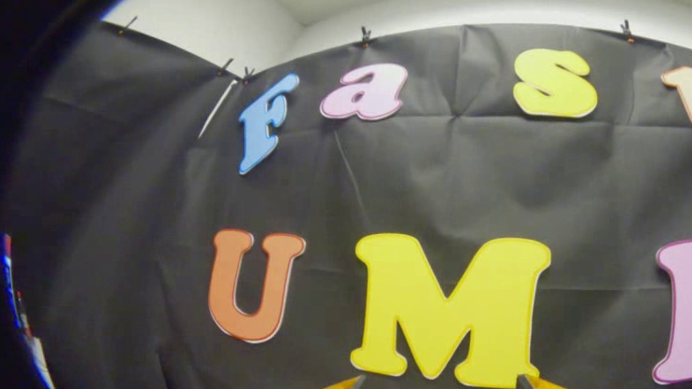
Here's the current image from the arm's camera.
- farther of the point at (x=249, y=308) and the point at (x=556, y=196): the point at (x=249, y=308)
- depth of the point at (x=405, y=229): 0.51 meters
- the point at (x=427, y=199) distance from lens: 0.51 meters
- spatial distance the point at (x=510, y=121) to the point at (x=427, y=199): 0.25 meters
